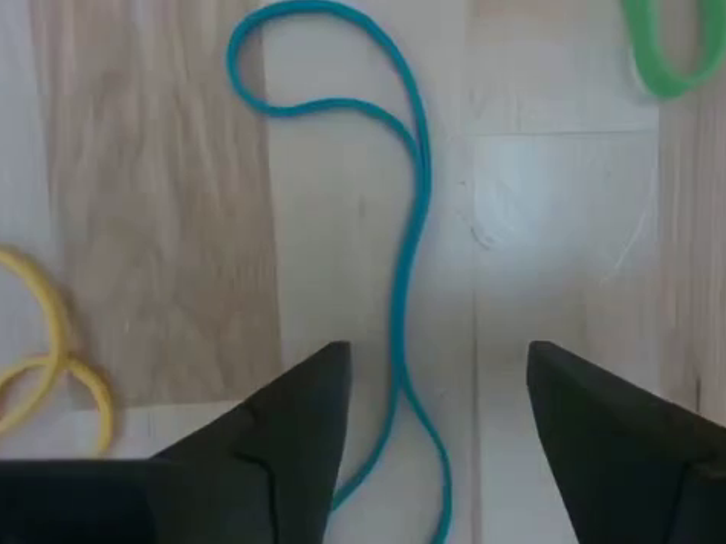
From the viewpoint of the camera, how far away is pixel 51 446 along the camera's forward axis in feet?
0.351

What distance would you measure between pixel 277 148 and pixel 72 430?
7.3 cm

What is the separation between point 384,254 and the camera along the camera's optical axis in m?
0.105

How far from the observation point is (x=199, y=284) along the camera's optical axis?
0.344ft

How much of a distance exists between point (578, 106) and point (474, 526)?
0.315 ft

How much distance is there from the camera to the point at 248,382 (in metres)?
0.107

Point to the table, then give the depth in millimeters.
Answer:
[149,181], 103 millimeters

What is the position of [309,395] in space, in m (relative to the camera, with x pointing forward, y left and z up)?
(0.078, 0.008, -0.019)

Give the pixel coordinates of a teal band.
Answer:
[404,260]

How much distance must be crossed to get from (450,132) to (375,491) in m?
0.080

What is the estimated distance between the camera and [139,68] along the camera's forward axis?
10.1cm

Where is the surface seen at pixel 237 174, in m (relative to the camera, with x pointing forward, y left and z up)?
(0.103, 0.025, 0.020)

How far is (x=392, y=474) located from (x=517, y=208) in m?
0.064

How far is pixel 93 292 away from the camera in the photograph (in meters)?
0.105

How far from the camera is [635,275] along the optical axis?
4.21 inches

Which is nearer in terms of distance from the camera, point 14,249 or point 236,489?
point 236,489

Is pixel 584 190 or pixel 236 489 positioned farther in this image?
pixel 584 190

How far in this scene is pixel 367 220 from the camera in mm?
105
